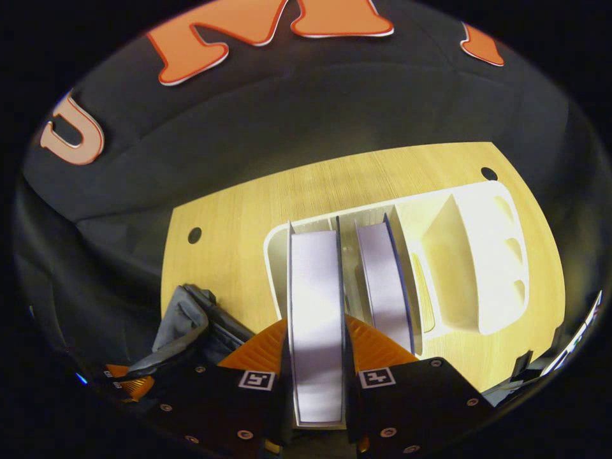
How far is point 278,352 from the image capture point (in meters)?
0.090

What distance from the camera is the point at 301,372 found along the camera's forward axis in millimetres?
98

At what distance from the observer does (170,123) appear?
0.272 m

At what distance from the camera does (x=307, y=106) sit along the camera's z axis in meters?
0.314

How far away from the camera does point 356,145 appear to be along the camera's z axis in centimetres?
45.9

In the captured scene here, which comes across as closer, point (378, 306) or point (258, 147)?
point (378, 306)

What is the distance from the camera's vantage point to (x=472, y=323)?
16.9 cm

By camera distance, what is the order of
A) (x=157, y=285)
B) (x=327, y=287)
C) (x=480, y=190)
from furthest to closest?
(x=157, y=285)
(x=480, y=190)
(x=327, y=287)

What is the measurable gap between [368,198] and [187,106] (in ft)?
1.415

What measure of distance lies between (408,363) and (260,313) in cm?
37.2

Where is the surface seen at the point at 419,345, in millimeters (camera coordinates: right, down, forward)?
(137, 158, 181)

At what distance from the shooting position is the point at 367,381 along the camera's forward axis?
5.5 centimetres

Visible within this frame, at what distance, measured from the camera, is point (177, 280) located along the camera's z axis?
478mm

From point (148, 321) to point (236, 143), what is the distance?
3.037 feet

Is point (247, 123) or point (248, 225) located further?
point (248, 225)

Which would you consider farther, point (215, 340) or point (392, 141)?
point (392, 141)

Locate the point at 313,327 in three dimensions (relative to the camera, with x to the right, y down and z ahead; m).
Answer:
(0.005, 0.071, 0.116)

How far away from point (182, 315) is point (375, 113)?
66.2cm

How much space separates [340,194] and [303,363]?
1.371ft

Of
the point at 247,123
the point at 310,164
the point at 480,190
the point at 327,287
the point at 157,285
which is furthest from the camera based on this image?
the point at 157,285

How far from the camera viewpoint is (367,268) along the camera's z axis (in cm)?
15.5

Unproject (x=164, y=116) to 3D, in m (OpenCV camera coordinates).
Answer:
(-0.261, -0.236, 0.249)

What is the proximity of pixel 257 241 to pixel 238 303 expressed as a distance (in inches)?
6.55
